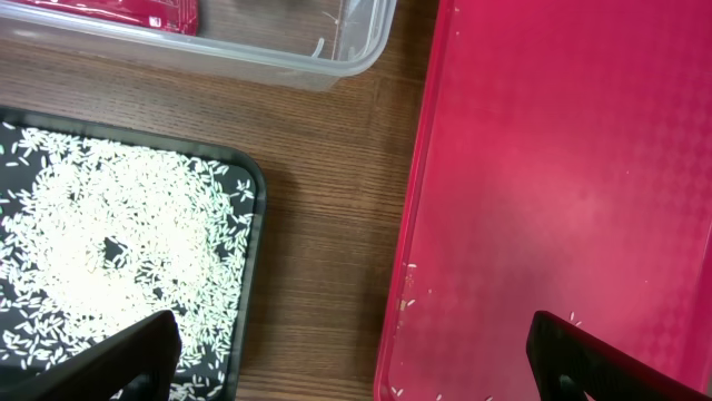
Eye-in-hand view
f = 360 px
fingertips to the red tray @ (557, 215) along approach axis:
181 mm
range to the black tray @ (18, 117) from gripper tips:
244 mm
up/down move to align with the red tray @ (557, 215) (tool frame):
Down: 63 mm
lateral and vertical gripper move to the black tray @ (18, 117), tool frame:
Left: 198 mm, up: 24 mm
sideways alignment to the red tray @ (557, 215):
Right: 160 mm
